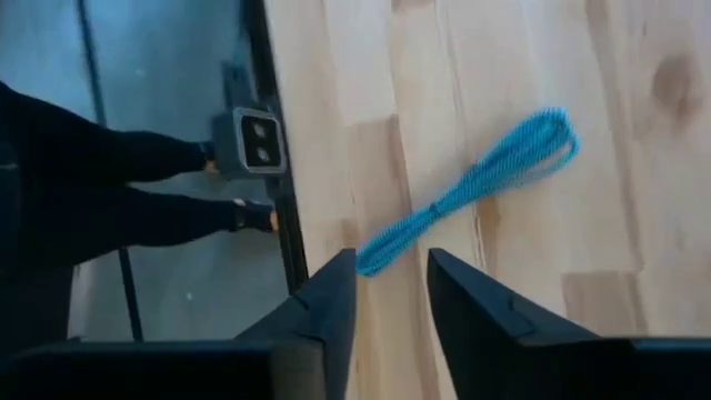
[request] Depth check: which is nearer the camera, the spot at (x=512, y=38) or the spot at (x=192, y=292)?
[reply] The spot at (x=512, y=38)
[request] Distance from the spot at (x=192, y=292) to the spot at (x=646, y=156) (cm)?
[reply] 166.4 cm
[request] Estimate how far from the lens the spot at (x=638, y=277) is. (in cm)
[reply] 20.9 cm
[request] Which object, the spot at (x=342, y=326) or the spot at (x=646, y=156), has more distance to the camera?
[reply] The spot at (x=646, y=156)
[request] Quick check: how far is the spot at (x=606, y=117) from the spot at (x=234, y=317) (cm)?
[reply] 151.1 cm
